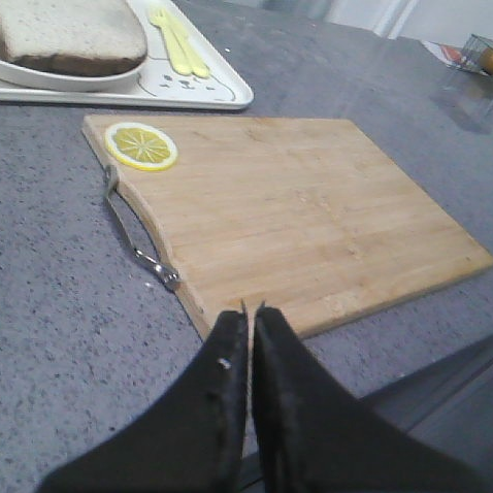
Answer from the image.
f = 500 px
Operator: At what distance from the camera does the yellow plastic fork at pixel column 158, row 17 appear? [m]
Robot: I'd say 0.639 m.
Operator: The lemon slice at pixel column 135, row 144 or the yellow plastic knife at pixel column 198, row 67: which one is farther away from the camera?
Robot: Farther: the yellow plastic knife
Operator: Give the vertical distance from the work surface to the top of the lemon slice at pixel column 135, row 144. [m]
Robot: Its top is 0.023 m up.
